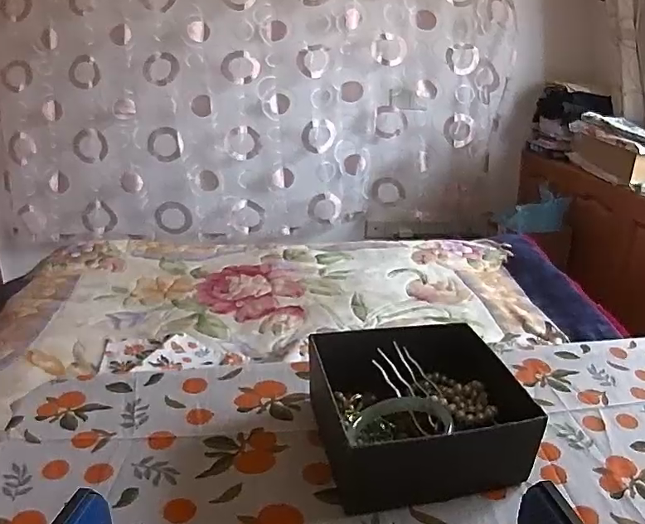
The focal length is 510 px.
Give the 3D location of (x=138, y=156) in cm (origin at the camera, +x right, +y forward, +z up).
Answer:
(-77.0, 203.8, 46.7)

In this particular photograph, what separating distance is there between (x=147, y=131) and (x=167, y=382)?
1.834 m

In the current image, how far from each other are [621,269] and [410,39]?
4.130ft

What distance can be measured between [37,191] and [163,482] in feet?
6.878

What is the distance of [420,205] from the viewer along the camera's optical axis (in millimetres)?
2288

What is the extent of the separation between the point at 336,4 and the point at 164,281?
4.588 feet

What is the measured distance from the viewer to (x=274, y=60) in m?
2.001

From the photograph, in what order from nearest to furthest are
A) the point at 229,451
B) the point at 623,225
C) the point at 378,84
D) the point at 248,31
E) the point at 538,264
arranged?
the point at 229,451 → the point at 538,264 → the point at 623,225 → the point at 248,31 → the point at 378,84

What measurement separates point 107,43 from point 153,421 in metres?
1.971

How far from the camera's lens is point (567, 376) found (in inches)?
16.52

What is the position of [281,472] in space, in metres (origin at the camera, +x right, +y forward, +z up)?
(-0.027, 0.312, -0.136)

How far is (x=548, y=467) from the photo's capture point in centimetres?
31.1

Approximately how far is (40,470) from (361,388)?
248 mm

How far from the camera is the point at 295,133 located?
2123mm

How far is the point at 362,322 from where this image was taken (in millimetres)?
1091

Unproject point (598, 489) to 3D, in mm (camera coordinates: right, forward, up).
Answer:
(191, 287, -148)

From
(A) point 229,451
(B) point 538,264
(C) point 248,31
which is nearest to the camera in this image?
(A) point 229,451

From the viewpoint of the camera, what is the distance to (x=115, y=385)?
401 mm

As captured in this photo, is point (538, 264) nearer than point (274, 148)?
Yes

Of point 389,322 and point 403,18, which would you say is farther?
point 403,18

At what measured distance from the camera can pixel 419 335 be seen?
385 mm

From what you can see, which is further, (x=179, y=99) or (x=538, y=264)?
(x=179, y=99)

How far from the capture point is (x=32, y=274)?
1.272 m
